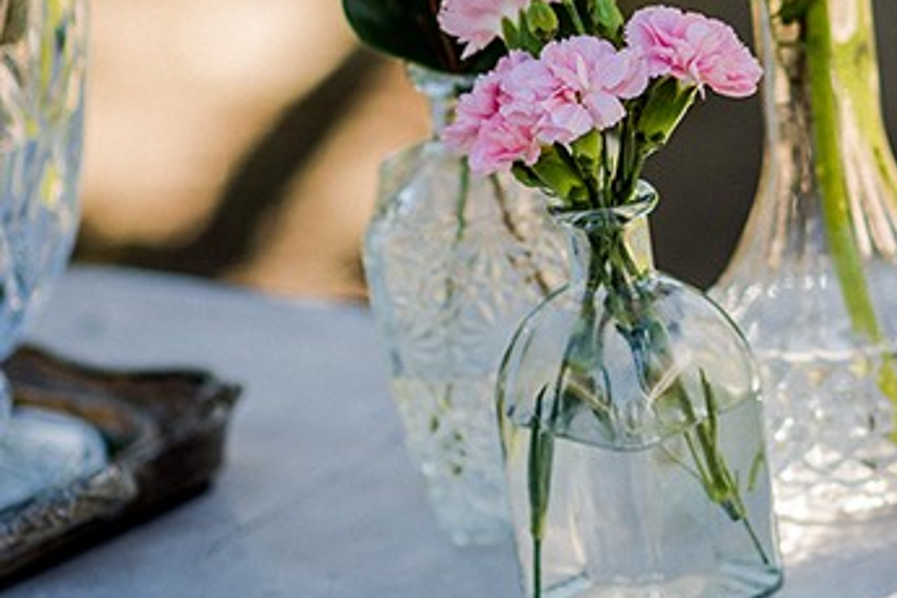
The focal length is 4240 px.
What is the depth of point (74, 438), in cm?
151.7
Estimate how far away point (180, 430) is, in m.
1.511
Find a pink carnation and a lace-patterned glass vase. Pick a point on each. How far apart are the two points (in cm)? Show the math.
Pink carnation: at (692, 50), depth: about 128.7 cm
Lace-patterned glass vase: at (856, 261), depth: about 142.6 cm
Difference in the image plane: about 8.6 cm
Depth difference = 142.6 - 128.7 = 13.9 cm
Straight-line distance = sqrt(difference in the image plane^2 + depth difference^2) = sqrt(8.6^2 + 13.9^2) = 16.3 cm
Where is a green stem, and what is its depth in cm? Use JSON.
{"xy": [835, 167], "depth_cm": 142.1}
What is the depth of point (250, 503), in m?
1.509
